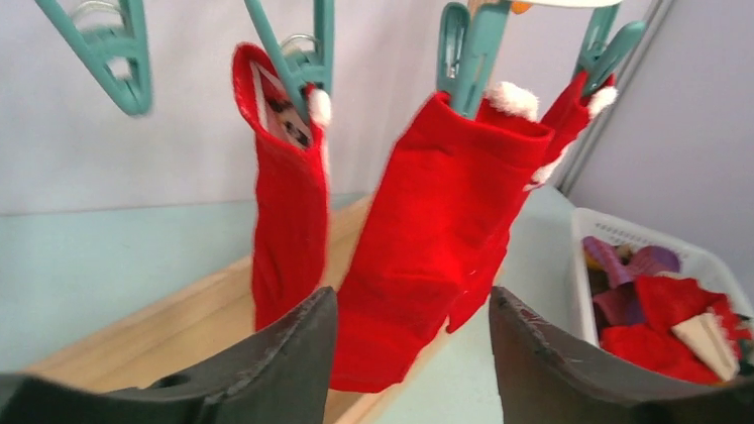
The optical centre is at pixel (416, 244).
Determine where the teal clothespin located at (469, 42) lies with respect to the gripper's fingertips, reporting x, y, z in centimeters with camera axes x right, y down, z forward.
(2.3, -9.8, 2.3)
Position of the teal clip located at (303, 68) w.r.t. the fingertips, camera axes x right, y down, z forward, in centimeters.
(-4.1, -8.3, 1.2)
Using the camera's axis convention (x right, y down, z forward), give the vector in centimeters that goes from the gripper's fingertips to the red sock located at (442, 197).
(1.4, -4.1, 6.6)
